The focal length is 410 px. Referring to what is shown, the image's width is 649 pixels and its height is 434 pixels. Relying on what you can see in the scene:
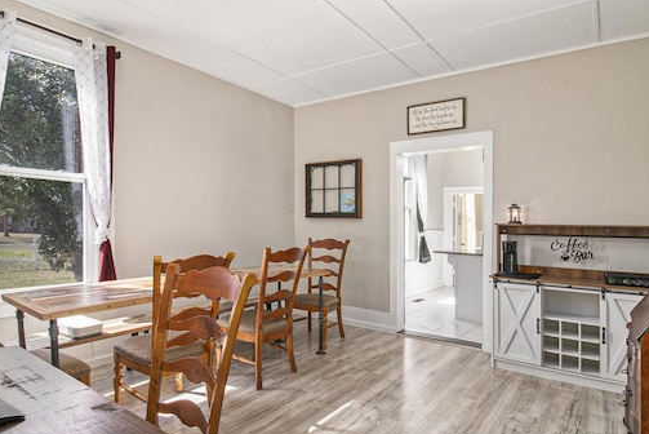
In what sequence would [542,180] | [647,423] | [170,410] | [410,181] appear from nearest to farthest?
[170,410]
[647,423]
[542,180]
[410,181]

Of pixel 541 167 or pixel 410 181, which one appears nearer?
pixel 541 167

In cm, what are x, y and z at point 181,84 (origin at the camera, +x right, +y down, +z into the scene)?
(-139, -128, 402)

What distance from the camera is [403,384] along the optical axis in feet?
10.3

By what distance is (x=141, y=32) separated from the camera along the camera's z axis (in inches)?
135

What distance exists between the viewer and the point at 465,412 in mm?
2659

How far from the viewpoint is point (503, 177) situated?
3941 millimetres

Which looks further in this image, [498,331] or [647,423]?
[498,331]

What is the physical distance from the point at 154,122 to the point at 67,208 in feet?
3.49

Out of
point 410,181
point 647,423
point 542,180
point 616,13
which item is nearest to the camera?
point 647,423

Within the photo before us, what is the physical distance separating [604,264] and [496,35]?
211cm

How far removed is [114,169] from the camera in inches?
135

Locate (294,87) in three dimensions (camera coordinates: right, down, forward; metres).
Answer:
(-0.34, -1.48, 4.74)

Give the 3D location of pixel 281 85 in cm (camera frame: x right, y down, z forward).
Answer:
(-48, -148, 469)

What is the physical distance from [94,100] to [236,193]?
5.59 ft

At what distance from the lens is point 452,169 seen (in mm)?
7977

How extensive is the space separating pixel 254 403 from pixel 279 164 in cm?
315

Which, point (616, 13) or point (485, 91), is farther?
point (485, 91)

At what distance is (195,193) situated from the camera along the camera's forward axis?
413 cm

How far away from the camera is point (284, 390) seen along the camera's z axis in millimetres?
2972

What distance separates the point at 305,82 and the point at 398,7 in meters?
1.74

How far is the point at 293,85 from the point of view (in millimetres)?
4698

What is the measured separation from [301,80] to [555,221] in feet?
9.56
